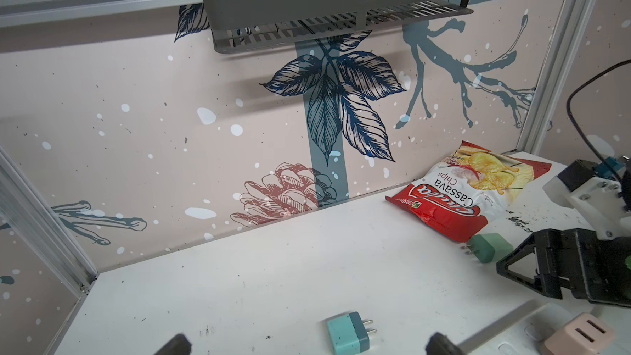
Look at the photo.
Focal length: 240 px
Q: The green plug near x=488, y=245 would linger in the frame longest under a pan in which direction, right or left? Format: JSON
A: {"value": "right"}
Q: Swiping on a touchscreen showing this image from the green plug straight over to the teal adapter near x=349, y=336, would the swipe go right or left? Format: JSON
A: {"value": "left"}
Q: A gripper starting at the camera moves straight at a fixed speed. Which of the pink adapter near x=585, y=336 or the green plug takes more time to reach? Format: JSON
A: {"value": "the green plug"}
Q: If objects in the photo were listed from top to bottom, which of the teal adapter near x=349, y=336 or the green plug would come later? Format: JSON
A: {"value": "the teal adapter"}
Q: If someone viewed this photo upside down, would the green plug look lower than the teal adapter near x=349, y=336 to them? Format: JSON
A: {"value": "yes"}
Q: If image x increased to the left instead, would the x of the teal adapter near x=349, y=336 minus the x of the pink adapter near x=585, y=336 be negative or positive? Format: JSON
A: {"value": "positive"}
